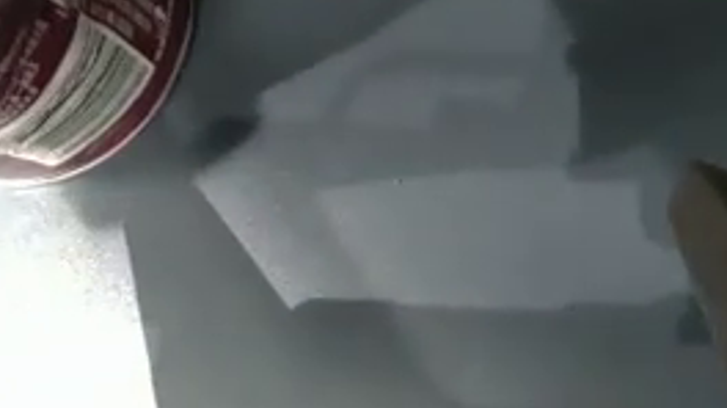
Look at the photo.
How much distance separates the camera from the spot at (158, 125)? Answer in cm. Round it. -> ~18 cm.
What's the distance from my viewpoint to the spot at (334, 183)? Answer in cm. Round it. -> ~18 cm.
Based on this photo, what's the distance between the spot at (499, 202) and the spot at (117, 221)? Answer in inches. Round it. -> ~3 in.
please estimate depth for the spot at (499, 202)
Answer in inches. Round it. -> ~7 in.
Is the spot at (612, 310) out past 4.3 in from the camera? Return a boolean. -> True
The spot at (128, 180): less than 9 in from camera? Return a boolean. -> True
